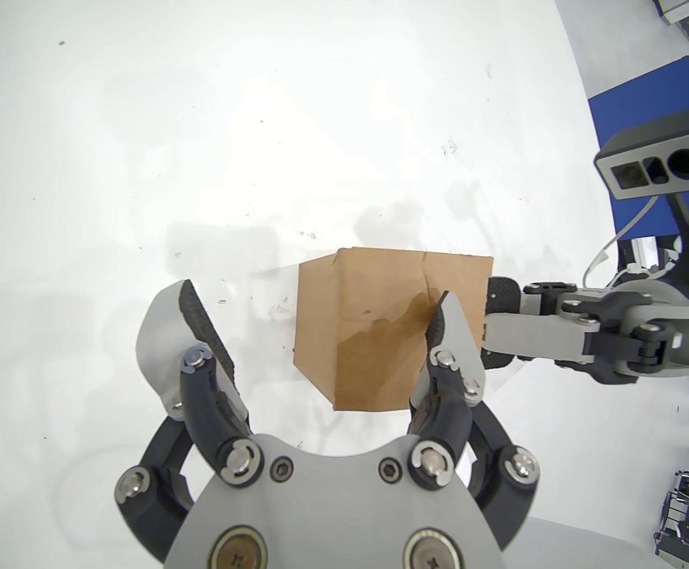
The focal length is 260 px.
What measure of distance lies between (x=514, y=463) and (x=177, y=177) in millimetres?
220

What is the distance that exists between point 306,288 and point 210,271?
66 millimetres

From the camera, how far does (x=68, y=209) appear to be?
0.140m

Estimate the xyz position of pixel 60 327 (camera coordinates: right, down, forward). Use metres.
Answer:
(-0.157, 0.021, 0.137)

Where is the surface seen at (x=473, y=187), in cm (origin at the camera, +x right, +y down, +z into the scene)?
(15.6, -11.6, 28.6)

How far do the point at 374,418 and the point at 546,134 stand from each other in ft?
1.486

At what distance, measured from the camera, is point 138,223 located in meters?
0.156

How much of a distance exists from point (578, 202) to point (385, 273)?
0.472m

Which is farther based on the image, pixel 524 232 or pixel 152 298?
pixel 524 232

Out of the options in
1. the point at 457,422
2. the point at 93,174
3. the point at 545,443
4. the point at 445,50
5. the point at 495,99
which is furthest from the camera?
the point at 545,443

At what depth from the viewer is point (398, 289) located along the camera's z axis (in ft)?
0.406

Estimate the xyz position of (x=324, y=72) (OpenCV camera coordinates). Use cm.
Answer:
(-1.0, -18.5, 21.1)

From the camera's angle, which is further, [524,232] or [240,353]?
[524,232]

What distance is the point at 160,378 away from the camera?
0.247 feet

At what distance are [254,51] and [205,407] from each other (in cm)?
24.7

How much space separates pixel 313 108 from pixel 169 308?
202 mm

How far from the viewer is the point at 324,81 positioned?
0.692 feet

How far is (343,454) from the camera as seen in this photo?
0.693 ft

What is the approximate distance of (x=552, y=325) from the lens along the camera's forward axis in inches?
4.94

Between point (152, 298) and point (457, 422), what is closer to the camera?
point (457, 422)

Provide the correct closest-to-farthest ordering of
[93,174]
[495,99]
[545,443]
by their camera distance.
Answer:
[93,174]
[495,99]
[545,443]

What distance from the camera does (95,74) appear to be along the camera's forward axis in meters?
0.145

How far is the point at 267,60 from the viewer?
19.1 cm
